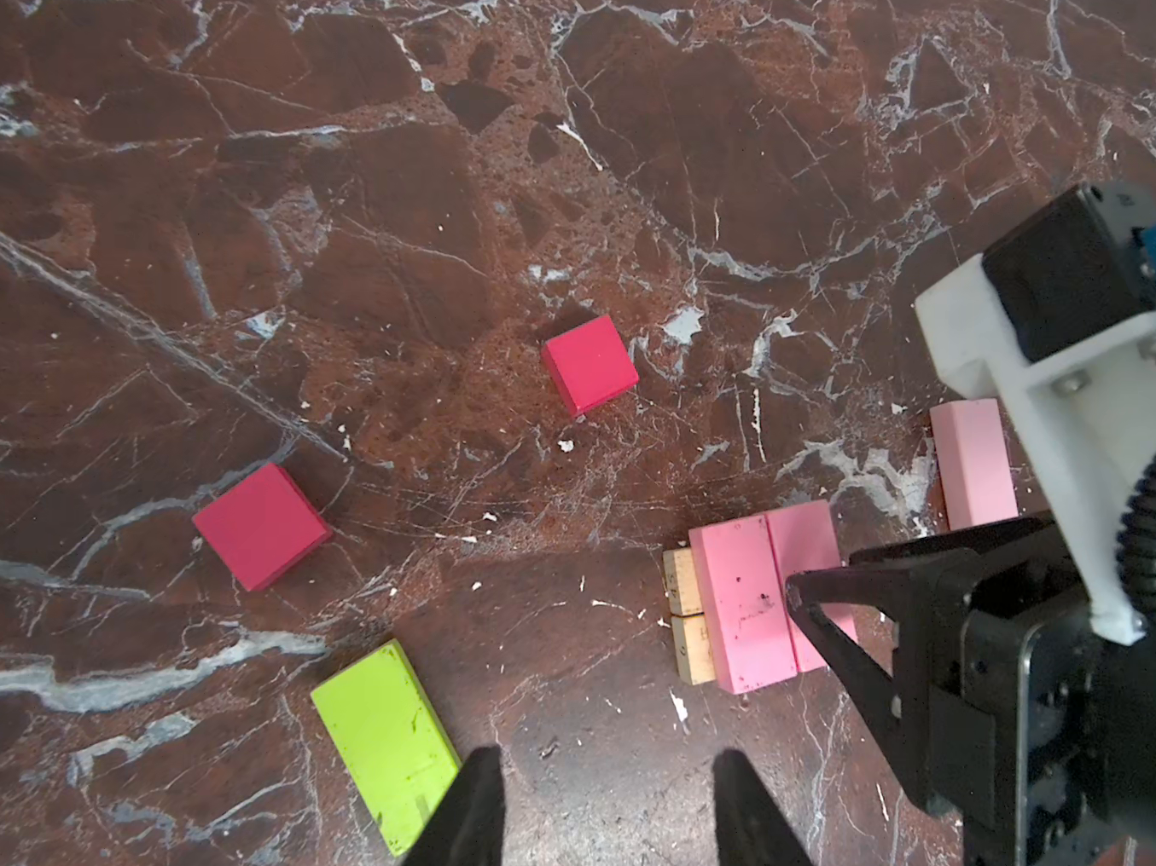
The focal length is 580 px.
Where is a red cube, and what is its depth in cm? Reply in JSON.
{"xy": [264, 527], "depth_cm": 19.8}
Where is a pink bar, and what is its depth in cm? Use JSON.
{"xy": [974, 470], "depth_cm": 28.1}
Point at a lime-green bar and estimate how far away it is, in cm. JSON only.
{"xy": [372, 704], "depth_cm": 19.9}
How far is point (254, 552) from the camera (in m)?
0.196
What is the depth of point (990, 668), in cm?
12.4
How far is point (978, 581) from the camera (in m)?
0.141
